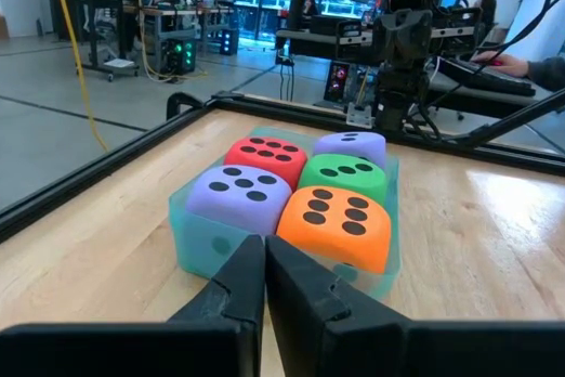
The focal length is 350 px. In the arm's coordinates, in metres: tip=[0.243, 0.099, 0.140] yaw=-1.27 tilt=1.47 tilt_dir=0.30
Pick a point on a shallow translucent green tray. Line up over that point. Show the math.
Shallow translucent green tray: at (206, 244)
Spot straight below the gripper: below the picture
Gap right in the picture: about -0.022 m
Gap up in the picture: about 0.150 m
Picture right, in the arm's axes = (cos(yaw), sin(yaw)) = (cos(-1.27), sin(-1.27)) = (0.296, -0.955)
Picture up, in the arm's axes = (-sin(yaw), cos(yaw)) = (0.955, 0.296)
Move = gap right * picture right + gap up * picture up = -0.022 * (0.296, -0.955) + 0.150 * (0.955, 0.296) = (0.137, 0.065) m
Target = tip + move = (0.243, 0.099) + (0.137, 0.065) = (0.380, 0.164) m
Length of the move = sqrt(0.137^2 + 0.065^2) = 0.152 m
Already lined up (within 0.02 m)? 0.152 >= 0.02, so no
